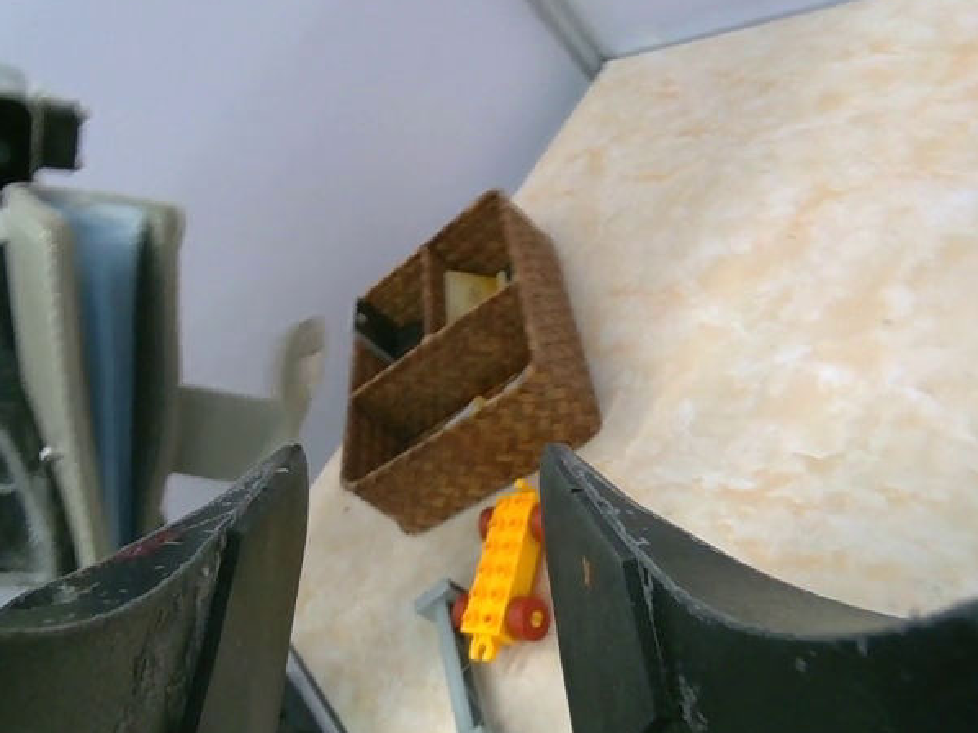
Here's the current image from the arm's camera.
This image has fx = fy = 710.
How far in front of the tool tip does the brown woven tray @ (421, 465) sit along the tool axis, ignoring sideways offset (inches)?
7.7 inches
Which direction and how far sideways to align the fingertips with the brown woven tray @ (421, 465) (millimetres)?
left by 12 millimetres
